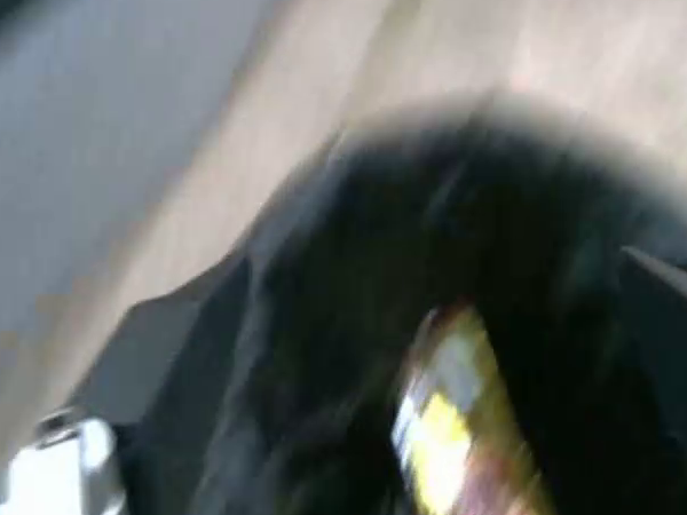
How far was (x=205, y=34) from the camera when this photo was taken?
55.1 cm

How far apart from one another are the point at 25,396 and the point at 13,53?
18.7 centimetres

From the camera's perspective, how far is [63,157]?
1.433 feet

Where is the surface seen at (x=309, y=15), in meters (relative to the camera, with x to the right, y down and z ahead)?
(-0.038, -0.212, 0.666)

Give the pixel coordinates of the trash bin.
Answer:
(474, 311)

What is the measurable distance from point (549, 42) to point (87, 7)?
1.765ft

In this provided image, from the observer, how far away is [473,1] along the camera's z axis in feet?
2.37

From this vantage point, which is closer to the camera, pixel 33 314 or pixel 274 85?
pixel 33 314

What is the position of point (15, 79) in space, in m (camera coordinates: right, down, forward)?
(-0.208, -0.085, 0.375)

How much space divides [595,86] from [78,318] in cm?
60.2

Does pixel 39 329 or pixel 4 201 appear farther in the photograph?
pixel 39 329

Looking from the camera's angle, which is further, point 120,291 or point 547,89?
point 547,89

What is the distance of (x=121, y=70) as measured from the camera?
1.511 feet

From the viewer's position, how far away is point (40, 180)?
42.2 cm

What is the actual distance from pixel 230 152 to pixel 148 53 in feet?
0.35

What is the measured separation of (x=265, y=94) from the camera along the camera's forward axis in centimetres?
60.0

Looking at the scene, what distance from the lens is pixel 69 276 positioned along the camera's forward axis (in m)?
0.48

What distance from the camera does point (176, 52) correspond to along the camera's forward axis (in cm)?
51.8
